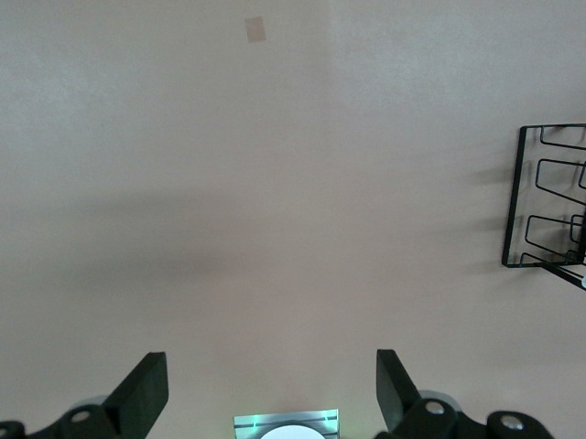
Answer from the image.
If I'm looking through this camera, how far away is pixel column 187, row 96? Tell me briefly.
About 494 mm.

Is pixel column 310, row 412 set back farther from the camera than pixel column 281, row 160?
yes

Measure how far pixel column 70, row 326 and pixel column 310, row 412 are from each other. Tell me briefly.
Looks like 447 mm.

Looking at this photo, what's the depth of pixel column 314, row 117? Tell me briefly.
About 510 mm from the camera.

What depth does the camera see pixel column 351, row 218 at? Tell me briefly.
Somewhere near 554 mm.

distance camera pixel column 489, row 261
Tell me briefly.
585 mm, roughly.

